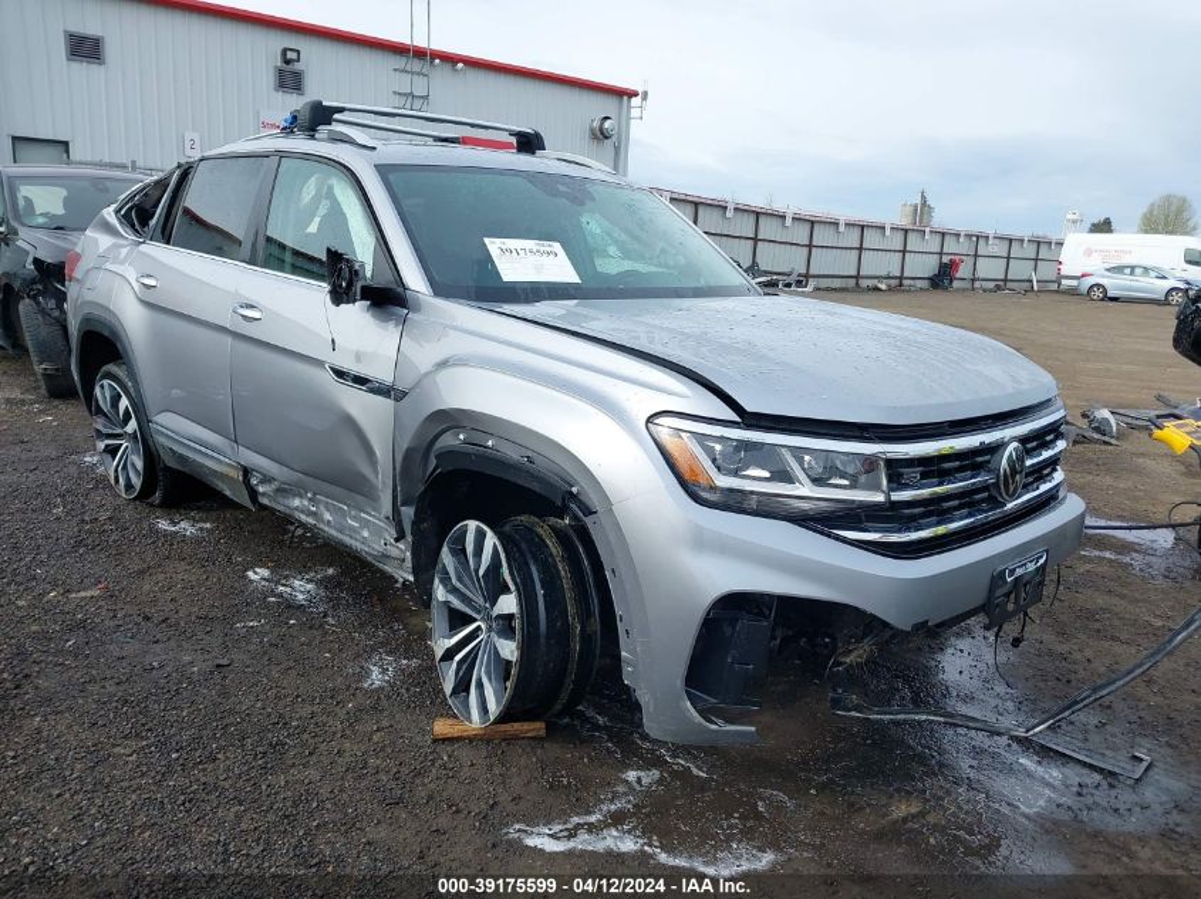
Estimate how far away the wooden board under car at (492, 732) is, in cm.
291.0
